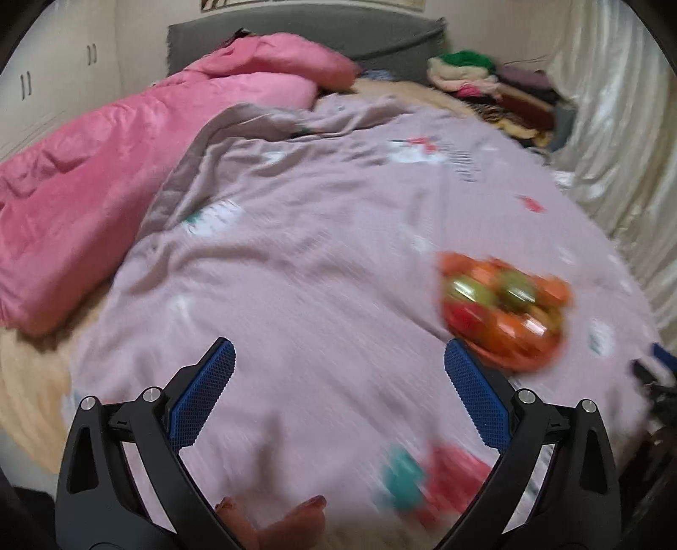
* **Distance (the point at 156,314, the orange plate seen at 525,360):** 33.5 centimetres
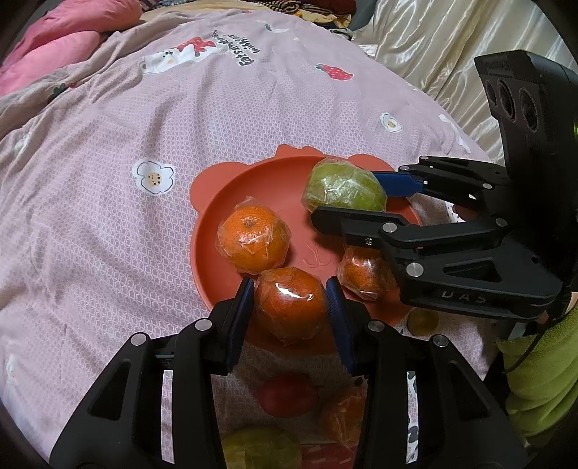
* **Distance (the orange-red plate seen at 275,188, the red fruit seen at 289,395):** 13.4 centimetres
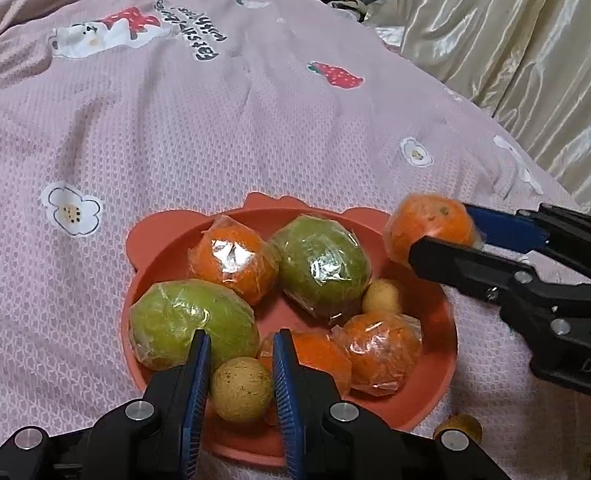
* **Distance (the point at 115,296, the small yellow fruit seen at 382,296):** 12.6 centimetres
